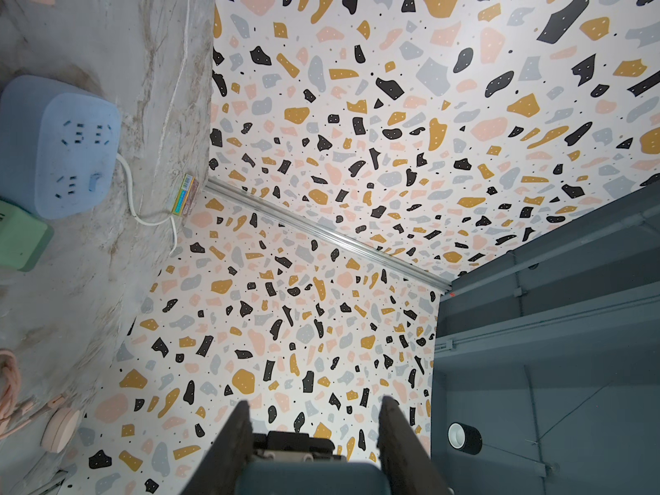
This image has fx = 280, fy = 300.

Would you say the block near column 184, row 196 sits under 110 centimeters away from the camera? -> Yep
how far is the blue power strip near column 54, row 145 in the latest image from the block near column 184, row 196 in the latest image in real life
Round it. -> Roughly 41 centimeters in a straight line.
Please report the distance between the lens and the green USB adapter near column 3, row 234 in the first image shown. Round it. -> I'd estimate 18 centimeters.
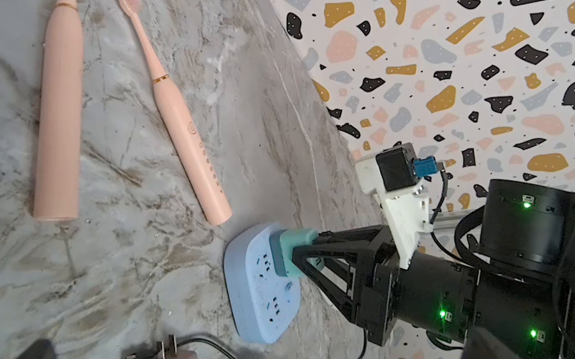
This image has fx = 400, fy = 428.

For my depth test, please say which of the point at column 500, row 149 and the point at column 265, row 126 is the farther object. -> Looks like the point at column 500, row 149.
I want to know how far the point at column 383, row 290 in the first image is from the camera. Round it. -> Close to 103 centimeters.
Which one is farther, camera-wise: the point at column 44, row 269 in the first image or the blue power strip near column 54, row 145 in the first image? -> The point at column 44, row 269 in the first image lies farther out.
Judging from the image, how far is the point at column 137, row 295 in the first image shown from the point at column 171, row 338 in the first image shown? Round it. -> About 16 centimeters.
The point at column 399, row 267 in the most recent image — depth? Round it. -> 35 centimeters, roughly.
